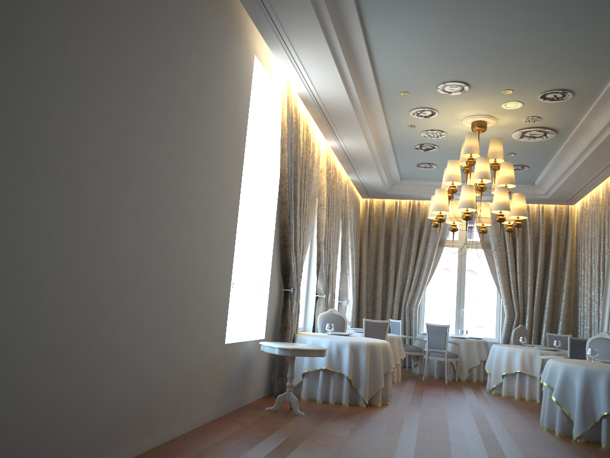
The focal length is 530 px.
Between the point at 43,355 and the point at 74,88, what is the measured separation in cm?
158

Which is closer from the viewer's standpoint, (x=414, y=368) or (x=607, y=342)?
(x=607, y=342)

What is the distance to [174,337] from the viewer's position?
14.9 feet

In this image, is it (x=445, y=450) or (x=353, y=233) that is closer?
(x=445, y=450)

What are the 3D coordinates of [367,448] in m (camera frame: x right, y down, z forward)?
(0.57, 2.01, 4.83)

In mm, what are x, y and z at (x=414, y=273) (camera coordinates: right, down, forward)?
(2652, 1077, 12817)

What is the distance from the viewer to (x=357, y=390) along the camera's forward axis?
22.9ft

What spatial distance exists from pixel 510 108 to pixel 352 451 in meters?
5.42

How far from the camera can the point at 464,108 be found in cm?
784

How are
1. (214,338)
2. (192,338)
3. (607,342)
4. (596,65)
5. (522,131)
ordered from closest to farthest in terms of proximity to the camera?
1. (192,338)
2. (214,338)
3. (596,65)
4. (607,342)
5. (522,131)

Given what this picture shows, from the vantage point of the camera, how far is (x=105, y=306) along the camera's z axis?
3577mm

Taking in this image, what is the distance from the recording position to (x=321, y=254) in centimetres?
960

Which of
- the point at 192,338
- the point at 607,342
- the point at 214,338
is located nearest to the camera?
the point at 192,338

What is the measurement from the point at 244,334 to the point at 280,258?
3.85ft

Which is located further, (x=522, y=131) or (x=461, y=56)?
(x=522, y=131)

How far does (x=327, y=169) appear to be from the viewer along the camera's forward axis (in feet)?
31.7

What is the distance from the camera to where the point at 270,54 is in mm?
6646

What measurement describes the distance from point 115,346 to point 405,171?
8.86 m

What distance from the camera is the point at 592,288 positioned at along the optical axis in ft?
35.5

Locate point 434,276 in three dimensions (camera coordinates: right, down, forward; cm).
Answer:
(476, 174, 1943)

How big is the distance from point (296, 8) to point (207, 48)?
37.7 inches

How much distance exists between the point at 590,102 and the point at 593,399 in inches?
155

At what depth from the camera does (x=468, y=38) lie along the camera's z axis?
5871mm
